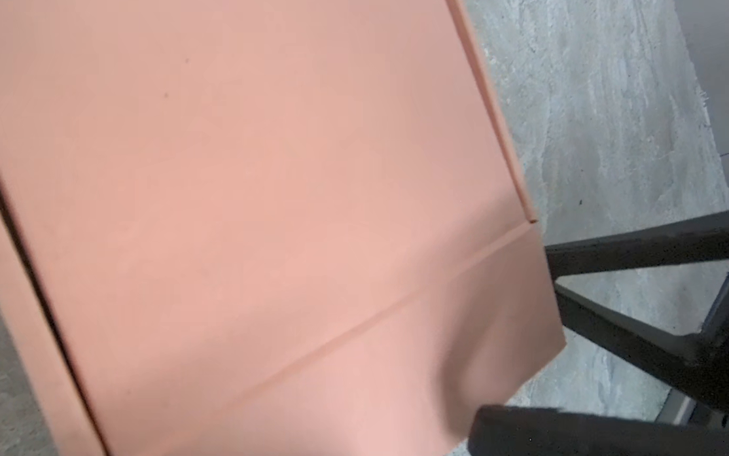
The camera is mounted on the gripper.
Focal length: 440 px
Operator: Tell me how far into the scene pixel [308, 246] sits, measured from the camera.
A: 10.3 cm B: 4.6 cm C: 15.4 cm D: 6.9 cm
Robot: A
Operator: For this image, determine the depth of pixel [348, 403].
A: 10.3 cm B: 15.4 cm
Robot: A
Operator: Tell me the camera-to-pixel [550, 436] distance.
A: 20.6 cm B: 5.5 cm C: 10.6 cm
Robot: C
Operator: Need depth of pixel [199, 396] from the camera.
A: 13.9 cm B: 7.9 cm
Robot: B
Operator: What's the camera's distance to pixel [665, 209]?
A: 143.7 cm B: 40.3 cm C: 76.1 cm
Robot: B
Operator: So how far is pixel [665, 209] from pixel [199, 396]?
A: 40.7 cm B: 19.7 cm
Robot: A
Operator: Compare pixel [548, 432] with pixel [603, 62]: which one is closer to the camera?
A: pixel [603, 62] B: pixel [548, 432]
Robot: B
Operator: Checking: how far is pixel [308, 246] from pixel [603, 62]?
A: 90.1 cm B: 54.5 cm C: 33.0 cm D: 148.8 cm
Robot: C
